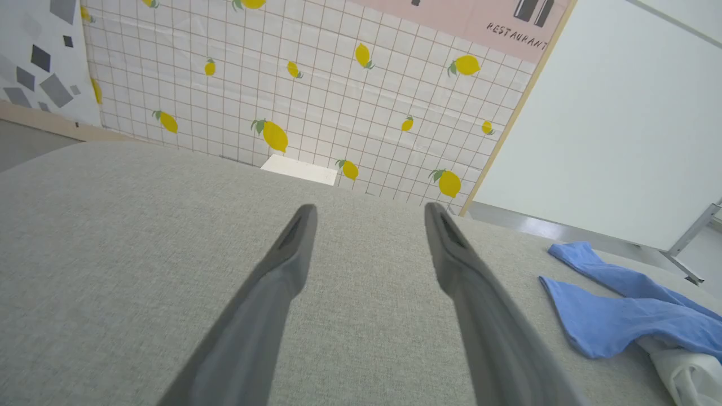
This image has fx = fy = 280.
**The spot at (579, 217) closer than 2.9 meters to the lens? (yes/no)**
Yes

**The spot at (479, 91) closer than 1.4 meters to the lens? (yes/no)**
Yes

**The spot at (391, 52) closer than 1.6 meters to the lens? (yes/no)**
Yes

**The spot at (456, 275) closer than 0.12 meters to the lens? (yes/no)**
Yes

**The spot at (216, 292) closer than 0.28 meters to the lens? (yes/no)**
Yes

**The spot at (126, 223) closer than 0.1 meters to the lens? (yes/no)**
No

